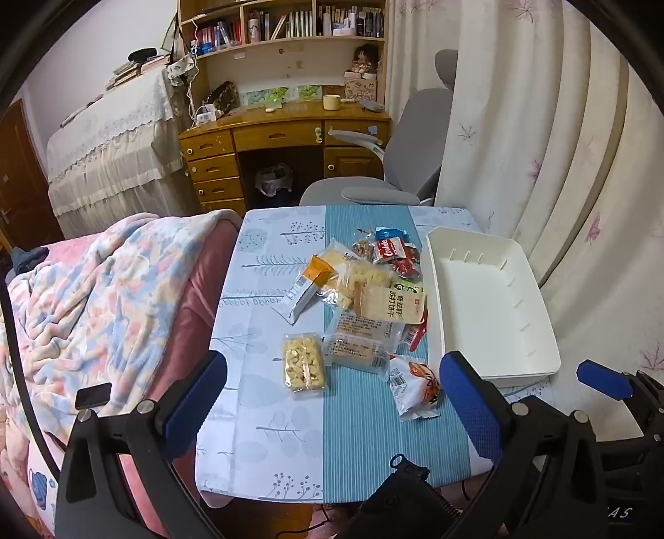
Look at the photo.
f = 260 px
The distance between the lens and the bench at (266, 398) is 36.9cm.
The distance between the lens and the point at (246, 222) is 64.3cm.
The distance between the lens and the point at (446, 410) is 35.0cm.
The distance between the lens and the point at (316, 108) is 119.5cm.
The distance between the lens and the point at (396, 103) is 101.3cm.
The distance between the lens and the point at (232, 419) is 34.4cm.
